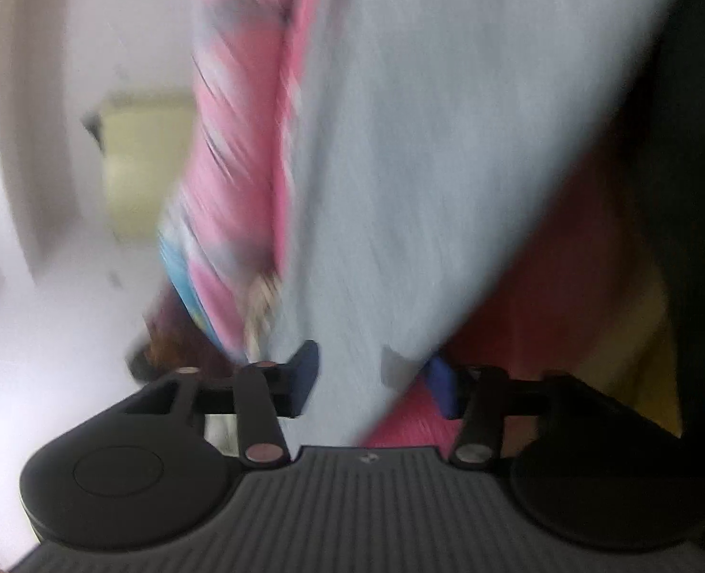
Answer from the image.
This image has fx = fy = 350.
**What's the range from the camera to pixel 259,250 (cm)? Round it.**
91 cm

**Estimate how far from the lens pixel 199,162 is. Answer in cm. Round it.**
87 cm

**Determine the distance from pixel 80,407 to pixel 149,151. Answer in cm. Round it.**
168 cm

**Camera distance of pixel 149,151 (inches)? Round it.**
81 in

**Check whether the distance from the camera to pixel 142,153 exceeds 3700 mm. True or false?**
false

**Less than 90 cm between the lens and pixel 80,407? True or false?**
false

